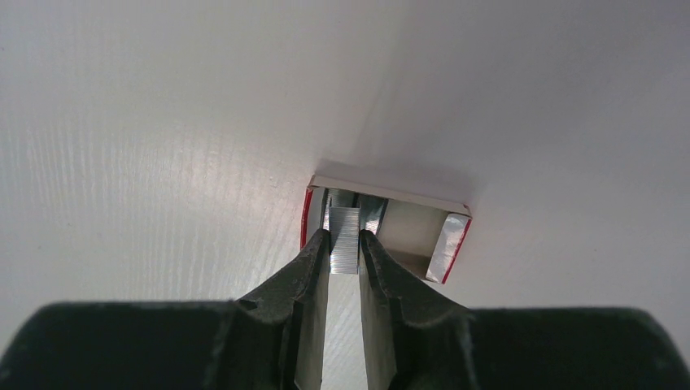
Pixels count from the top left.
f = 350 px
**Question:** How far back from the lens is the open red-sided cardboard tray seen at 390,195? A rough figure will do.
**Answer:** The camera is 15 centimetres from the open red-sided cardboard tray seen at 390,195.

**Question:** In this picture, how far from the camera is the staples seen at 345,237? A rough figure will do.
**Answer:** It's 15 centimetres away.

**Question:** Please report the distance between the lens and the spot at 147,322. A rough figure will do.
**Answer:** That's 3 centimetres.

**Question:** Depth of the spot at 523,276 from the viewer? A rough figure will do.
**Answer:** Its depth is about 16 centimetres.

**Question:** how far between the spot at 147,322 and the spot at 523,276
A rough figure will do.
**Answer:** Around 17 centimetres.

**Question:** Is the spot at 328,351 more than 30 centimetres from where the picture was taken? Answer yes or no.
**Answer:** no

